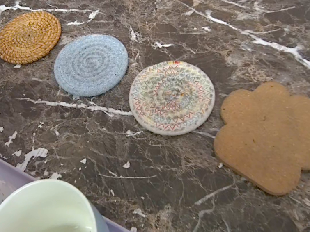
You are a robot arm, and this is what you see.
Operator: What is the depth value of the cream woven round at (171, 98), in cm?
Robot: 34.7 cm
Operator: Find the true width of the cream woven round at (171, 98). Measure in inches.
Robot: 4.2 in
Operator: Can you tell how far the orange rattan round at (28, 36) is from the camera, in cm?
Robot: 44.3 cm
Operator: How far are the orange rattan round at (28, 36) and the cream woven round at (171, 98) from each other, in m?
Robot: 0.254 m
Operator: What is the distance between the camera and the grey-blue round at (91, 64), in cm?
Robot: 39.4 cm
